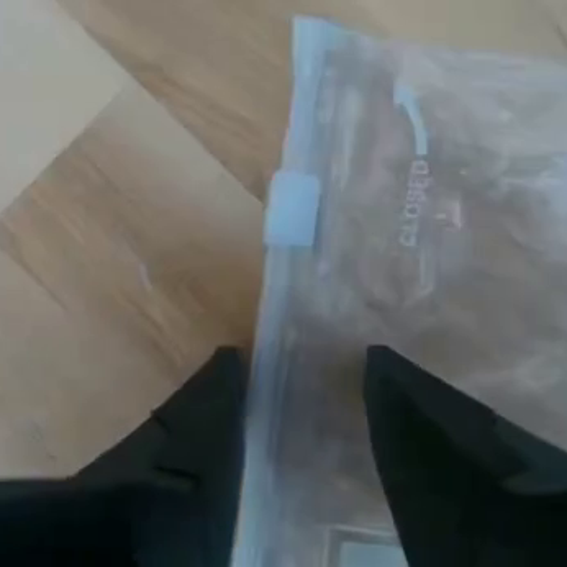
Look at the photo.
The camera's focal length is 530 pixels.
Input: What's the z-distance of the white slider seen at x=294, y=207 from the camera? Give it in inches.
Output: 4.1 in
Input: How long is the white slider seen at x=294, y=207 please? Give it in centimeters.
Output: 1.4 cm
